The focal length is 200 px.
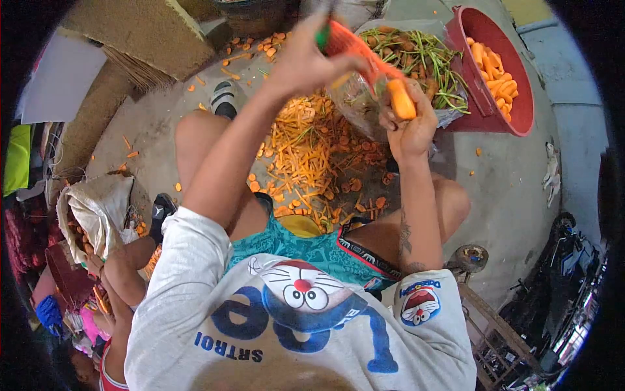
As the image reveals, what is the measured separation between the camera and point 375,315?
0.225 metres

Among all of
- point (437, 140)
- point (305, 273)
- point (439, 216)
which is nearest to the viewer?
point (305, 273)

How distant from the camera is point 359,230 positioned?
49.0 cm

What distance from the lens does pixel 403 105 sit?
0.752 feet

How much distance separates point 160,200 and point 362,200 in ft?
3.104

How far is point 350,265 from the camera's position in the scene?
420 mm

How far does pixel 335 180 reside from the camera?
0.827 m

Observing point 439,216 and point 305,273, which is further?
point 439,216

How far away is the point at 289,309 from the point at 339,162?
0.666 metres

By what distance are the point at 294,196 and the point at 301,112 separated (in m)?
0.338

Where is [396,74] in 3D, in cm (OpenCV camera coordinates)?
(11.5, -16.6, 21.1)

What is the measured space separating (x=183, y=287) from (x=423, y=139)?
1.143 feet

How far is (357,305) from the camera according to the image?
0.238m

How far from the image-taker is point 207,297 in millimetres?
183

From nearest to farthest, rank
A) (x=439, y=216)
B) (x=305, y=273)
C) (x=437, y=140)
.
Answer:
(x=305, y=273), (x=439, y=216), (x=437, y=140)

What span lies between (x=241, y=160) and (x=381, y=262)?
34.7cm

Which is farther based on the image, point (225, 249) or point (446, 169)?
point (446, 169)

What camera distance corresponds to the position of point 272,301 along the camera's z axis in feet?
0.737

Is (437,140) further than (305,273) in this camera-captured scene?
Yes

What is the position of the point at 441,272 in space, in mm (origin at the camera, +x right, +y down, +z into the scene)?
(243, 137, 292)

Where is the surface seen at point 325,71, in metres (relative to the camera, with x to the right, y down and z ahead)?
(0.016, -0.134, 0.179)

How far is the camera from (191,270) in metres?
0.192

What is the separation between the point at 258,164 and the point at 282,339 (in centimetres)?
71.3
